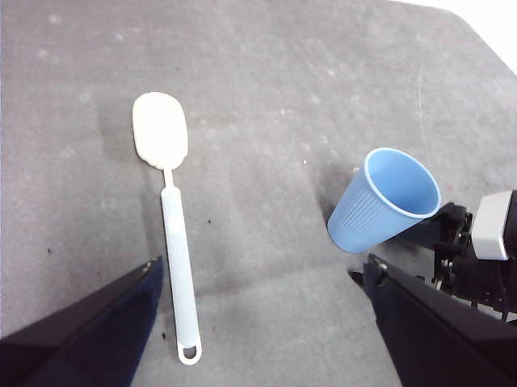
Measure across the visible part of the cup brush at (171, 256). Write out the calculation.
Real span ≈ 26.6 cm
Edge pixels: (156, 92), (182, 363)
Span in the image = sqrt((182 - 156)^2 + (363 - 92)^2) = 272 px
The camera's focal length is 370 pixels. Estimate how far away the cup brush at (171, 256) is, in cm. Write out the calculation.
Distance = focal length * real span / span in the image = 370 * 26.6 / 272 = 36.2 cm
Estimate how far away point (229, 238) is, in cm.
38.1
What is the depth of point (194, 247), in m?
0.36
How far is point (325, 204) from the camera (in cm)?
45.3
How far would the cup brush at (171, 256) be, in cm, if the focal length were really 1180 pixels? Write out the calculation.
Distance = focal length * real span / span in the image = 1180 * 26.6 / 272 = 115.4 cm
